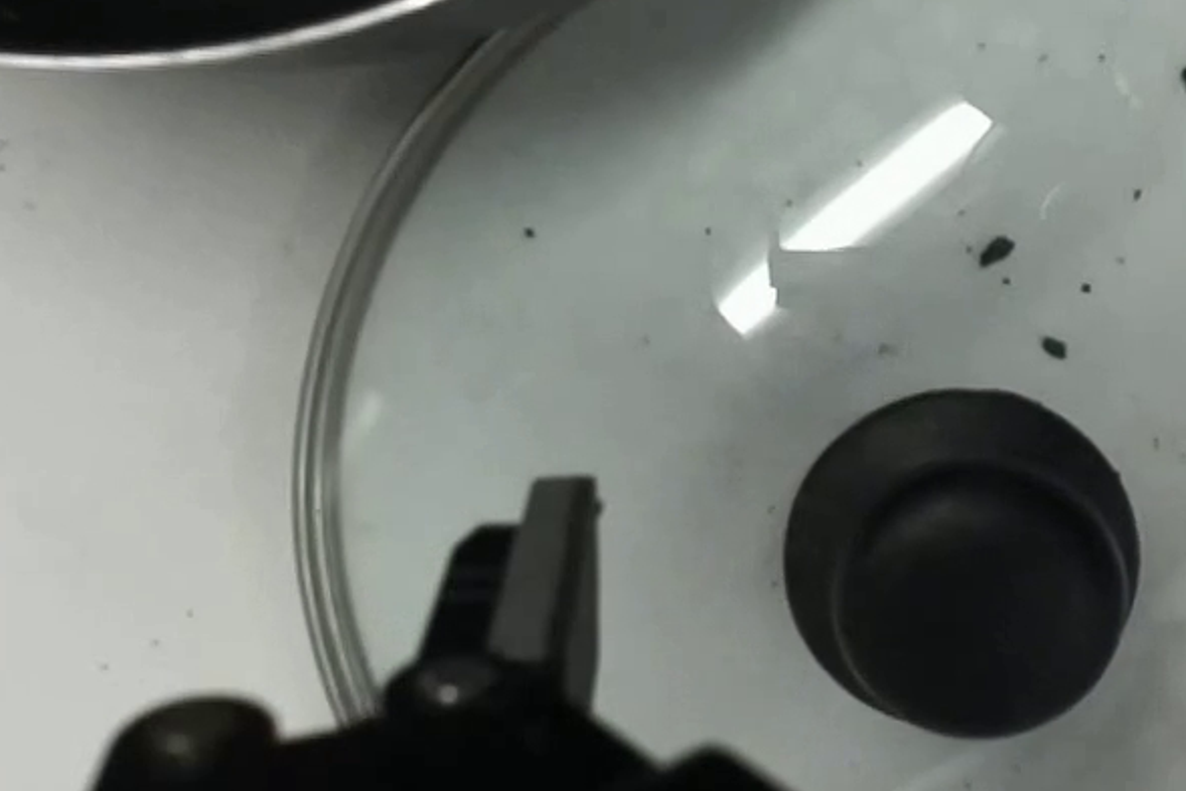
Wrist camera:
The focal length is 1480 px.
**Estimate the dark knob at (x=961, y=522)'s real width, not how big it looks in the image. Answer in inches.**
2.6 in

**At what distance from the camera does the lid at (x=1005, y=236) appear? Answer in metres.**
0.286 m

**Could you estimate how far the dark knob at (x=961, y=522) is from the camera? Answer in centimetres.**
27.2 cm

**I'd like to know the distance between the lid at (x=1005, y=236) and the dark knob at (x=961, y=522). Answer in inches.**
2.2 in

